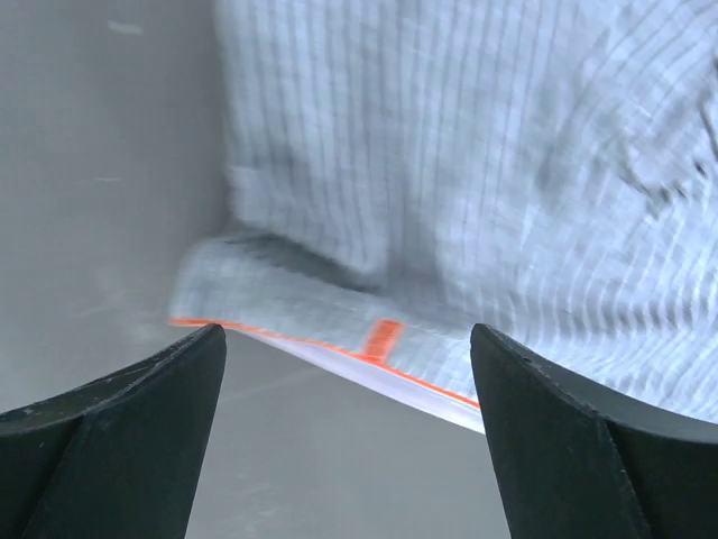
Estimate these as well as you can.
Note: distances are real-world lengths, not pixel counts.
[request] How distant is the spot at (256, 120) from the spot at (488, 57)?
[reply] 86 mm
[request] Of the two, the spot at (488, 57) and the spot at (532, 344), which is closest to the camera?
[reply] the spot at (488, 57)
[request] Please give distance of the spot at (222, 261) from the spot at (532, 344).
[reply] 135 mm
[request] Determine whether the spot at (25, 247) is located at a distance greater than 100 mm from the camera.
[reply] yep
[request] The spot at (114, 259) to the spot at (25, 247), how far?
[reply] 35 mm
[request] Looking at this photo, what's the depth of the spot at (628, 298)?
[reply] 185 mm
